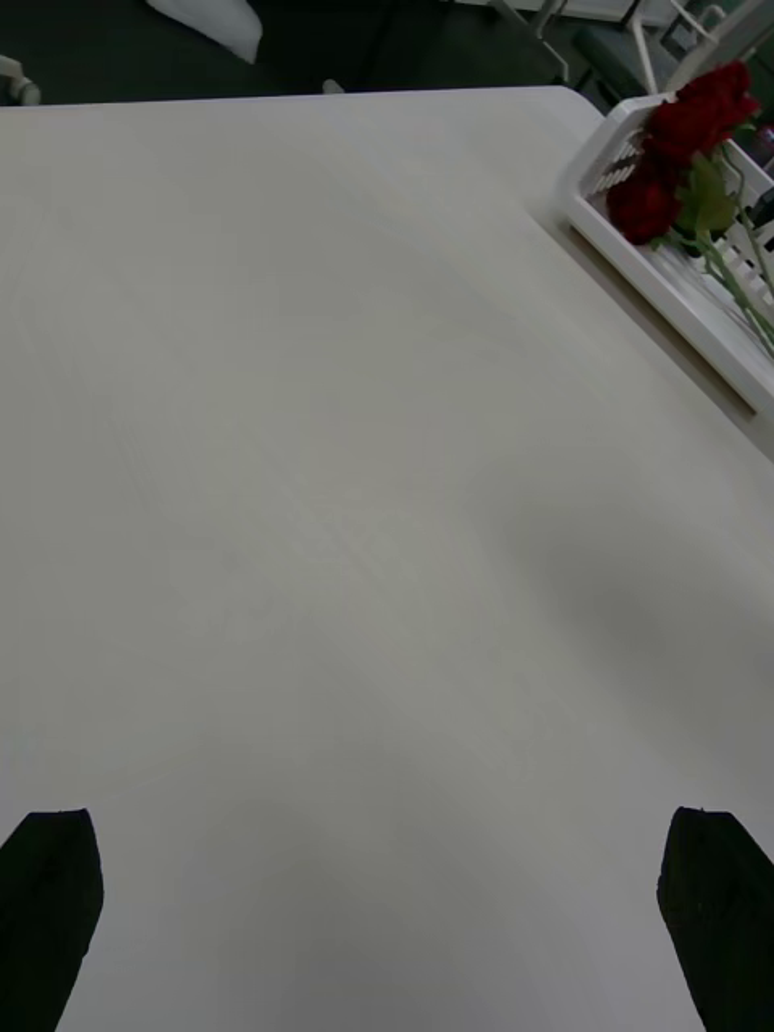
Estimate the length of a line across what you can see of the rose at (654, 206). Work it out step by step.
Real span ≈ 7.3 cm
Edges: (627, 179), (671, 224)
Apparent span = √((671 - 627)² + (224 - 179)²) = 63 px
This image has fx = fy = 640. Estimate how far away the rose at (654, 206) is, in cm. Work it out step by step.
Distance = focal length · real span / apparent span = 640 · 7.3 / 63 = 74.2 cm
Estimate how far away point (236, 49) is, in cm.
194.4
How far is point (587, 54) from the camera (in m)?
2.22
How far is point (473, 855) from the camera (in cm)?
30.2
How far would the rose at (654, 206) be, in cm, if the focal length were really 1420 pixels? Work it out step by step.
Distance = focal length · real span / apparent span = 1420 · 7.3 / 63 = 164.5 cm
